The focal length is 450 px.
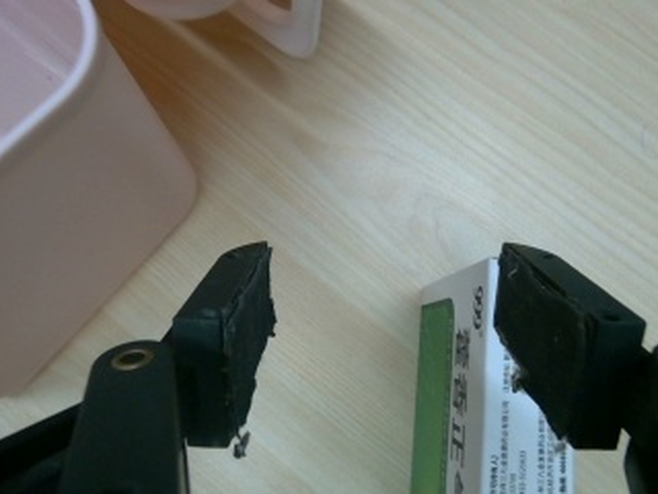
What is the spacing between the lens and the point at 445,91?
10.17 inches

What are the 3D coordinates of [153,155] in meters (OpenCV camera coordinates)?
(-0.067, -0.035, 0.173)

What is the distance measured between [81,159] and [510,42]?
0.246 m

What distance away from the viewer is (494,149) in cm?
25.2

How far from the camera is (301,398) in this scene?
0.224m

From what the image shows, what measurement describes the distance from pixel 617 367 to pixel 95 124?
0.140 meters

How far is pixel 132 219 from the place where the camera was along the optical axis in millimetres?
190

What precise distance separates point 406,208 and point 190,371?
18.8 centimetres

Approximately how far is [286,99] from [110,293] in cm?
13.9

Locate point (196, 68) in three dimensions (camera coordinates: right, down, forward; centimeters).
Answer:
(-7.5, -10.1, 25.7)

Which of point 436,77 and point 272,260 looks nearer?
point 272,260

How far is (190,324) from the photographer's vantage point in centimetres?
7.0

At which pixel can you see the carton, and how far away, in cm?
(469, 410), 14.6 cm

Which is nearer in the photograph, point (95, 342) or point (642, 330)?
point (642, 330)

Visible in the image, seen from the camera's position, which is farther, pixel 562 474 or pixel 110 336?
pixel 110 336

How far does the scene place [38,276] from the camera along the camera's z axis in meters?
0.161

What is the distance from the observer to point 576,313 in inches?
2.76

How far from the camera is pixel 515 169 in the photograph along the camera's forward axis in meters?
0.250
